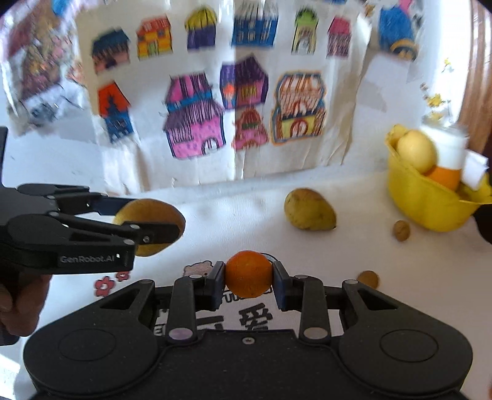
Left/right direction to push the yellow-green fruit located at (306, 209) to the large yellow fruit located at (415, 149): right.
The vertical direction in the picture that takes the large yellow fruit located at (415, 149) to the brownish fruit located at (402, 227) is down.
To get to the spot where the large yellow fruit located at (415, 149) is, the yellow bowl located at (439, 209) should go, by the camera's axes, 5.0 centimetres left, 7.4 centimetres up and 0.8 centimetres back.
In this photo, the way the yellow-green fruit located at (306, 209) must go, left or right, to reach the brownish fruit located at (402, 227) is right.
